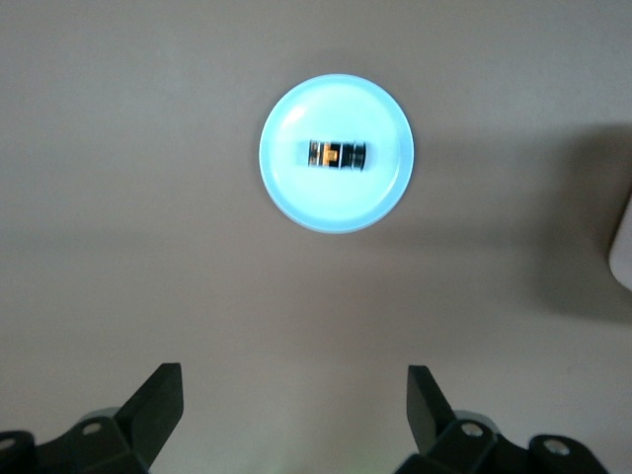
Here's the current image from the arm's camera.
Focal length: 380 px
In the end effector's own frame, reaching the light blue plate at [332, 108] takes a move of 2.5cm to the right, 19.4cm up and 30.7cm forward.
